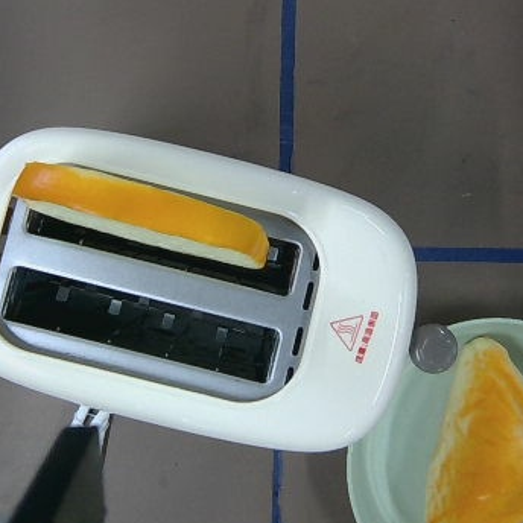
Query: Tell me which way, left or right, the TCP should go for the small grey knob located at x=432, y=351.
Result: right
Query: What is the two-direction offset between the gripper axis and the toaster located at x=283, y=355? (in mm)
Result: left: 1, then down: 43
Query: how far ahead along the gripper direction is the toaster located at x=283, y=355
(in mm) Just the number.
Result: 168
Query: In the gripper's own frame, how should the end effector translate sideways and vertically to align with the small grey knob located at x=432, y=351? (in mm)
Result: right: 74, then down: 48
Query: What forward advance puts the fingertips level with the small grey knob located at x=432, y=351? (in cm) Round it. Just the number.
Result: 19
